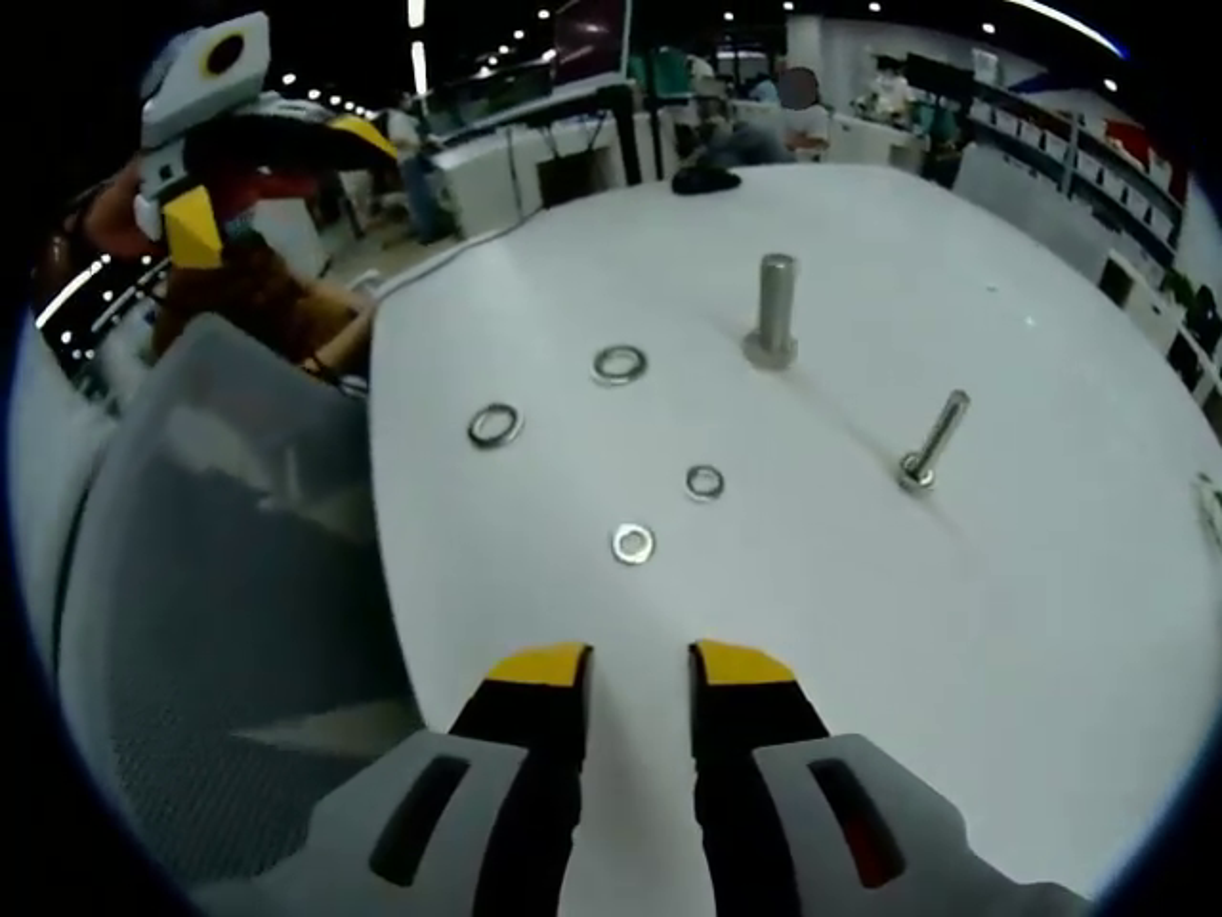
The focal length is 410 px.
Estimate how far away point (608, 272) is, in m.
0.321
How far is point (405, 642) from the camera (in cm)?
15.1
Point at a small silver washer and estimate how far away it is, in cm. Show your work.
Location: (613, 354)
Edges: (594, 364), (646, 364)
Apparent size = 646 - 594 = 52 px
True size ≈ 3.2 cm
Depth = focal length · true size / apparent size = 410 · 3.2 / 52 = 25.2 cm
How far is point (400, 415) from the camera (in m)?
0.245
